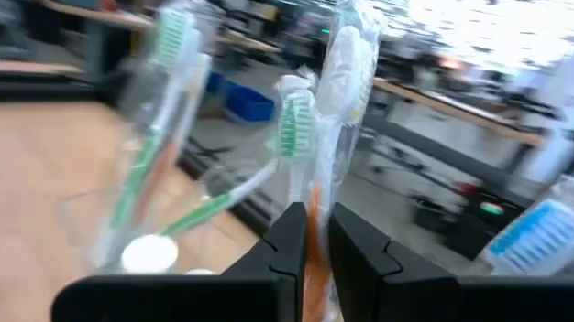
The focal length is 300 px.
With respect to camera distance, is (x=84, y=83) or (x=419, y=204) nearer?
(x=84, y=83)

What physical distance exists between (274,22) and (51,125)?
4.103m

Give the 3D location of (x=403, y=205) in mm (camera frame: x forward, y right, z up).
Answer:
(2375, 935, -356)

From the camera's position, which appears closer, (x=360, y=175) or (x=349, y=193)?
(x=349, y=193)

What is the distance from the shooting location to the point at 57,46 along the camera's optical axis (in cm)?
314.8

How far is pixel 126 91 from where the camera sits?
481 mm

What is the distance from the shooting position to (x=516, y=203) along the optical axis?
1766 mm

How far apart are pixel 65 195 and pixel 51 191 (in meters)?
0.012

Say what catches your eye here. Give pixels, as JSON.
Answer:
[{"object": "wrapped toothbrush", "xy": [345, 60]}]

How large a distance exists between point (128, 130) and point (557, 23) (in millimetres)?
4157

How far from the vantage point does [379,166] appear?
2915mm

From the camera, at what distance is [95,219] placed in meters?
0.255

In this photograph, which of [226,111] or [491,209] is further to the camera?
[226,111]

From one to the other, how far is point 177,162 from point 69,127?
15.0cm

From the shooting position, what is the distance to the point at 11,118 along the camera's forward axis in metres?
0.355

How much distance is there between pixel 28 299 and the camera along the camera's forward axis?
0.600ft

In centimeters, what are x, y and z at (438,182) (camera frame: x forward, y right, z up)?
(239.6, 122.6, -17.4)

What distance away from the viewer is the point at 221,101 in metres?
2.972
